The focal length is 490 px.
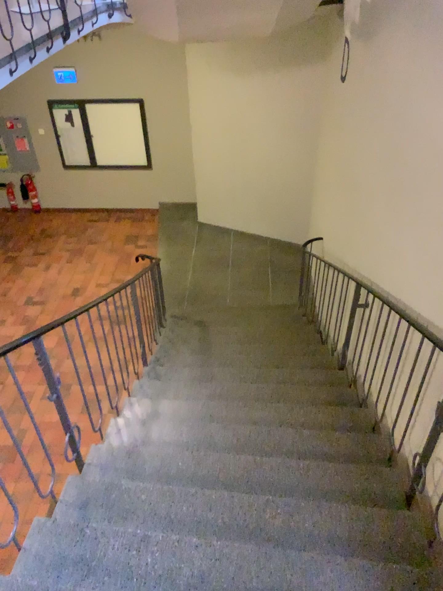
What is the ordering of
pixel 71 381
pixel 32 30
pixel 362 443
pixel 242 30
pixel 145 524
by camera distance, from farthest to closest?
pixel 242 30, pixel 32 30, pixel 362 443, pixel 71 381, pixel 145 524

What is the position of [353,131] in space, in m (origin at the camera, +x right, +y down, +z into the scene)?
(1.13, -1.34, 4.21)

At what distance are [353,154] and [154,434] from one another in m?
2.82

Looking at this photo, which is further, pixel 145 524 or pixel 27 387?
pixel 27 387

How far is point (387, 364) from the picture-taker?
290 cm

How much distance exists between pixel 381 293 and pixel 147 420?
1.65 metres

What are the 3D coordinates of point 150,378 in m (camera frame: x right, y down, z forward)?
(-0.54, 0.69, 3.80)

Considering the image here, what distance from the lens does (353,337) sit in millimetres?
3801

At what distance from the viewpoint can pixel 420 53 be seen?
259cm

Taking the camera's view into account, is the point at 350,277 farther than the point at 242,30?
No

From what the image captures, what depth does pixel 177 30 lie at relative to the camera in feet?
13.8

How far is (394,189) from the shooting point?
300cm

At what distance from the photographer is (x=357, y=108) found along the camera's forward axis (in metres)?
4.02

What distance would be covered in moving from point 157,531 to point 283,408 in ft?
4.79

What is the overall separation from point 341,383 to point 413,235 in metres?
1.49

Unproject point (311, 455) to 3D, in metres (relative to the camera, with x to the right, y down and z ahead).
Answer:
(0.49, 0.90, 2.68)

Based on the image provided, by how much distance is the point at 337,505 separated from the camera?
7.46 feet

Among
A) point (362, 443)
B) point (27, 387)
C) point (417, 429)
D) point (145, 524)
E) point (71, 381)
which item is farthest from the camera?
point (362, 443)

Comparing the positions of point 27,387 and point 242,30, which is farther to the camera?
point 242,30

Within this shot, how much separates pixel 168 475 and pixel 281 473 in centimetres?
57

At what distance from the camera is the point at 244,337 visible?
15.7 feet

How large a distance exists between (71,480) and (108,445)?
43 centimetres

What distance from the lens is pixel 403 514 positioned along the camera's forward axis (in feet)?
7.31
